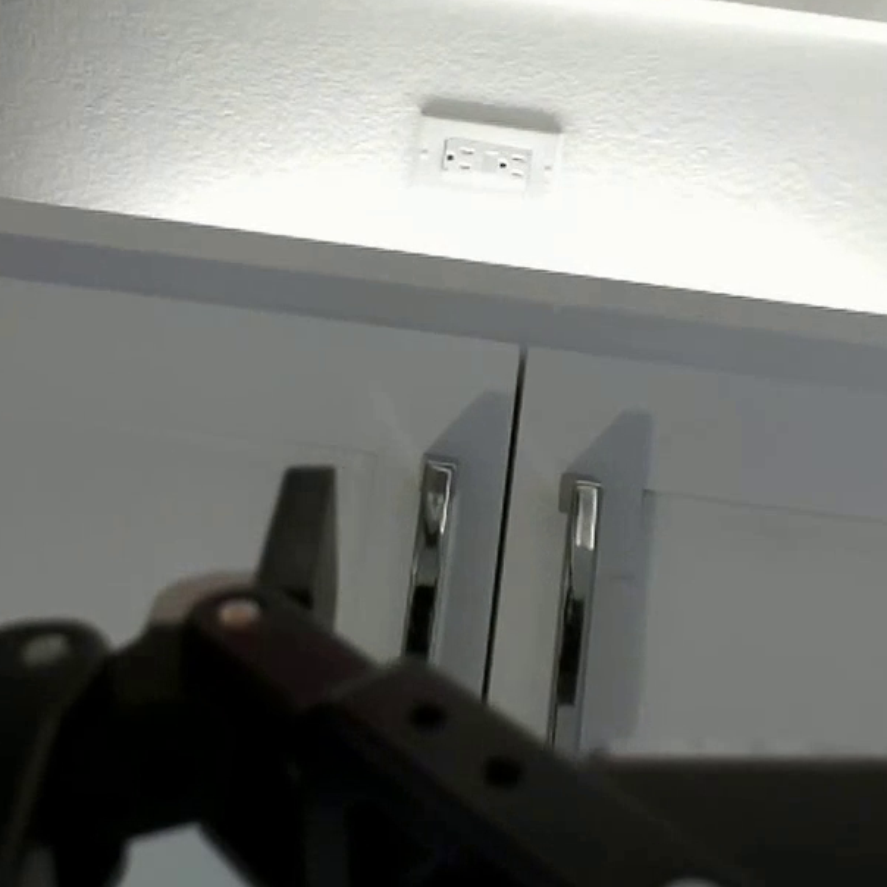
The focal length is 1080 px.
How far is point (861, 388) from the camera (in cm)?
48.1
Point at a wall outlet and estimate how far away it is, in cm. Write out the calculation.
Position in the image: (494, 160)
Opposite edges: (418, 149), (559, 168)
Apparent span = √((559 − 418)² + (168 − 149)²) = 142 px
Physical span ≈ 11.2 cm
Depth = focal length × physical span / apparent span = 1080 × 11.2 / 142 = 85.2 cm
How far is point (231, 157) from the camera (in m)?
0.84
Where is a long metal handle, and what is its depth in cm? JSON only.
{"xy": [579, 501], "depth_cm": 45.8}
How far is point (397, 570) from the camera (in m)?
0.46
